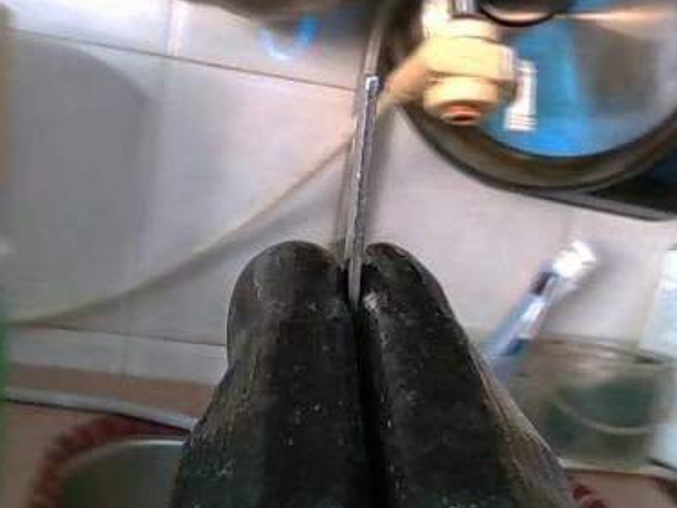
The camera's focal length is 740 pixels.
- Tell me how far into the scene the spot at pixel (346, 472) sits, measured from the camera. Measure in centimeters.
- Its depth is about 6.2 cm.
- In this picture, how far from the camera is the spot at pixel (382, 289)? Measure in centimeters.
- Depth: 8.7 cm.
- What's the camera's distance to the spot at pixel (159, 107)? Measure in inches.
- It's roughly 22.5 in from the lens.
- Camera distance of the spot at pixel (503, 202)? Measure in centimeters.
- Close to 66.0 cm.
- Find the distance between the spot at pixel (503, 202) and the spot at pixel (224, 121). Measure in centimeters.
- Around 25.9 cm.
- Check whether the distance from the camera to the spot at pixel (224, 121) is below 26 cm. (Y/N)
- N
